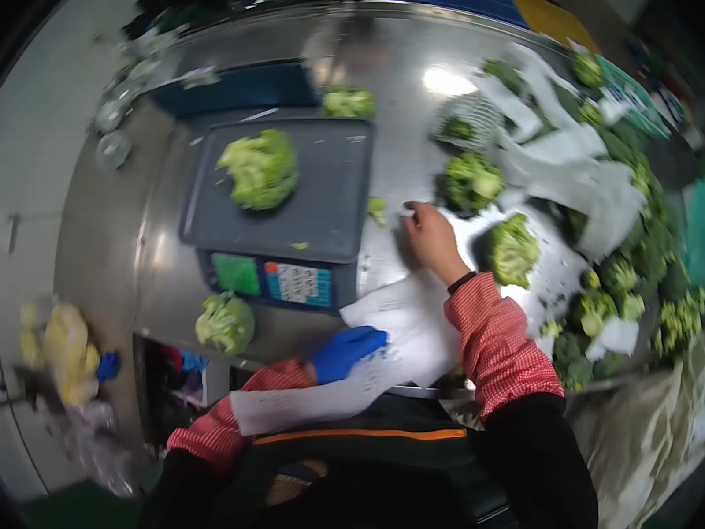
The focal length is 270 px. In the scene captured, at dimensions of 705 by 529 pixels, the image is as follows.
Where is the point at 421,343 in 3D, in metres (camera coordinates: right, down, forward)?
(0.113, 0.128, 0.415)

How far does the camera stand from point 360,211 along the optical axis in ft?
1.273

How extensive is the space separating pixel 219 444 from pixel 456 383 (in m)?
0.426

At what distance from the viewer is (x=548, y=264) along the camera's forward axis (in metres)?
0.470

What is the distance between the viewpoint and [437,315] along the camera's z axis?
0.442 meters

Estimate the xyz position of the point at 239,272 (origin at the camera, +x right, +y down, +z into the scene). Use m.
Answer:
(-0.208, 0.014, 0.465)

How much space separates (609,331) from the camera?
12.53 inches

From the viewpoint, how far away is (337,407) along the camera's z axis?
0.302 m

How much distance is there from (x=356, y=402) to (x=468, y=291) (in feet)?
0.673

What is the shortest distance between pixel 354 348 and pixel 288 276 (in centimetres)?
17.9

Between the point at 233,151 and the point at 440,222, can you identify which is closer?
the point at 233,151

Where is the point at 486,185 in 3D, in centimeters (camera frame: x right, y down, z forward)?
(22.5, -13.4, 40.1)

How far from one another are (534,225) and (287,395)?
22.07 inches

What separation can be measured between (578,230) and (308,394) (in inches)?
22.86

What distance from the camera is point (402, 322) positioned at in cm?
43.1

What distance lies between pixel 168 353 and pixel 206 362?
227 mm

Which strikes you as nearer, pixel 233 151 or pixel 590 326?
pixel 233 151

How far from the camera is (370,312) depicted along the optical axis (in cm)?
43.8

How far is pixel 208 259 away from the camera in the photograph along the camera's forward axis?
1.484 feet

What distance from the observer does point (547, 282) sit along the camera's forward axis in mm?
469
